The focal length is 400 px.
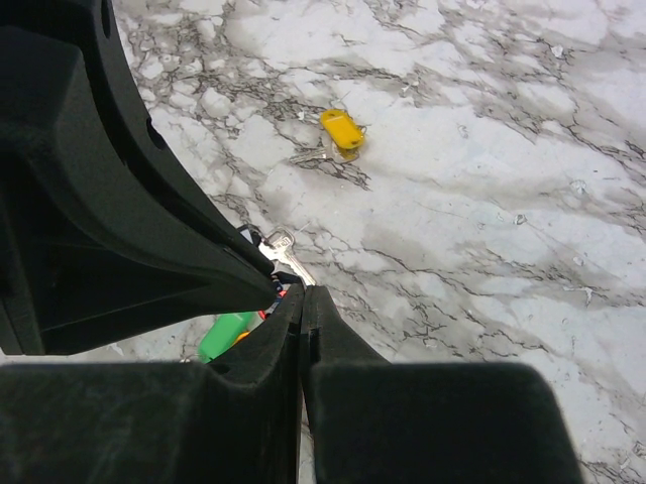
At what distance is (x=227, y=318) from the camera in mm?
264

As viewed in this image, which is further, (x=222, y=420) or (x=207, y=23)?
(x=207, y=23)

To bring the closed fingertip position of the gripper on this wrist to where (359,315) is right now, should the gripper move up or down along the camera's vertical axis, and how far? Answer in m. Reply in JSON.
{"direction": "down", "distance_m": 0.027}

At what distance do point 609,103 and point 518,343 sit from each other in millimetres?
188

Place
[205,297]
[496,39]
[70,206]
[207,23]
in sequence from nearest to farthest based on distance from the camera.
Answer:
[70,206], [205,297], [496,39], [207,23]

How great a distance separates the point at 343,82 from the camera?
331 millimetres

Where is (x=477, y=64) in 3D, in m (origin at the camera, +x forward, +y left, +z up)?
(0.313, -0.122, 0.143)

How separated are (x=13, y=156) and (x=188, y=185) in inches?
2.53

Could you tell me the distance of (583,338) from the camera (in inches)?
8.75

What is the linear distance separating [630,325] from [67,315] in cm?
26.9

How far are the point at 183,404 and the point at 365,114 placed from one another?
30.8 cm

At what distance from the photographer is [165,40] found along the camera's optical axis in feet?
1.31

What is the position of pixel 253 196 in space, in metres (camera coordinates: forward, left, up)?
(0.303, 0.054, 0.036)

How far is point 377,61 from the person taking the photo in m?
0.33

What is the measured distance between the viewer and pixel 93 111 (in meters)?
0.07

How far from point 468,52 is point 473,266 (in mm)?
184

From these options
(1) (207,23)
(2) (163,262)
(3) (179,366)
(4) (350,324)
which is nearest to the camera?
(3) (179,366)

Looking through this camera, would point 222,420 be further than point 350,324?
No

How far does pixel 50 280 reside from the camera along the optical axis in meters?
0.10

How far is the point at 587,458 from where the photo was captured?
0.657 feet

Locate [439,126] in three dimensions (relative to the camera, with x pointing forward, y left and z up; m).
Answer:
(0.296, -0.086, 0.088)

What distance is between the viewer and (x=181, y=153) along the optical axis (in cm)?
33.4

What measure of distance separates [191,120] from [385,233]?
203 mm

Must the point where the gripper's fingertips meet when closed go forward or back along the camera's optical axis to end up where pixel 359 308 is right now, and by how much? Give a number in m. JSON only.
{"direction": "forward", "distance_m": 0.104}

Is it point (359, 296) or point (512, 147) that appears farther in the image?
point (512, 147)

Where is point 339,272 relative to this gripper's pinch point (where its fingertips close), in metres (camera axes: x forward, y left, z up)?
(0.116, -0.017, -0.001)

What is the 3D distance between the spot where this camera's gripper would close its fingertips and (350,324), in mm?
109
